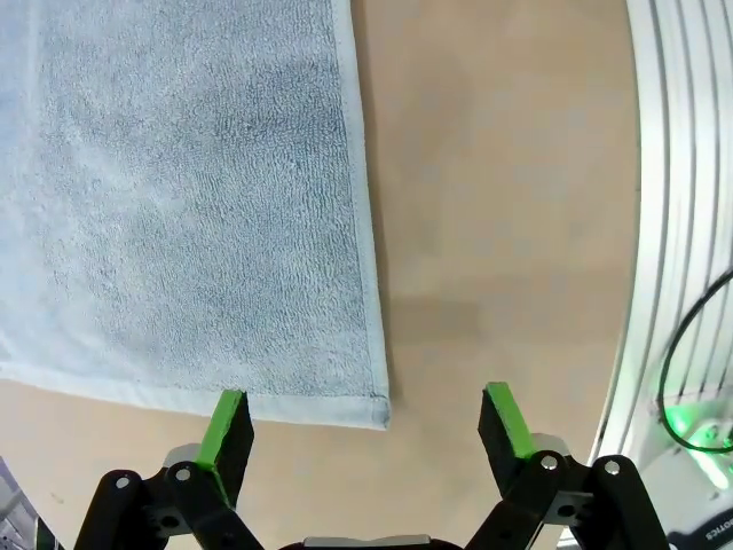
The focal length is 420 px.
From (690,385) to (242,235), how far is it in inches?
17.02

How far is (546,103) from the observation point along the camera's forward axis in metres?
0.15

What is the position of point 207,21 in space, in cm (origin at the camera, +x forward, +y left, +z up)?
(15.3, 7.1, 11.8)

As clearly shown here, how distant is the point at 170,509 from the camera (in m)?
0.09

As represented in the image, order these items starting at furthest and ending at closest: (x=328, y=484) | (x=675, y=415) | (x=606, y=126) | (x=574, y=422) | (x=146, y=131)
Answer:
(x=675, y=415) → (x=328, y=484) → (x=574, y=422) → (x=146, y=131) → (x=606, y=126)

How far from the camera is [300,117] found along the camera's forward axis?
16.5cm

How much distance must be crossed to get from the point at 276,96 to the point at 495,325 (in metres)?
0.14

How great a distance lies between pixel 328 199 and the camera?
17.6 centimetres

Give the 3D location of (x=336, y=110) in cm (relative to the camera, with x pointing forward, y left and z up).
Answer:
(16.2, 1.2, 7.1)

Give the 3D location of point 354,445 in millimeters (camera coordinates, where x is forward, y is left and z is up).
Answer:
(221, 6, -91)

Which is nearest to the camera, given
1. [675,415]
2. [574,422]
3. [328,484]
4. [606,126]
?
[606,126]

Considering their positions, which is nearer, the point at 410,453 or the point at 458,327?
the point at 458,327

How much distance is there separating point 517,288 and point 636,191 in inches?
2.83

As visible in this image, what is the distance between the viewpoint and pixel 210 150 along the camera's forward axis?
175 millimetres

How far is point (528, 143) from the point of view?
6.15 inches

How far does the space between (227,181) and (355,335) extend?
0.09 m

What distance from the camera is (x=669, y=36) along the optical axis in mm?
228

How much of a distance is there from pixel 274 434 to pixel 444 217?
0.15m

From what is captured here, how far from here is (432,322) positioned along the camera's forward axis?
0.19 meters

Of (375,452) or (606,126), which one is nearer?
(606,126)

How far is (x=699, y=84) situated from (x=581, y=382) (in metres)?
0.28

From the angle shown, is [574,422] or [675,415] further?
[675,415]

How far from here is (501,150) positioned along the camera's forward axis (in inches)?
6.26
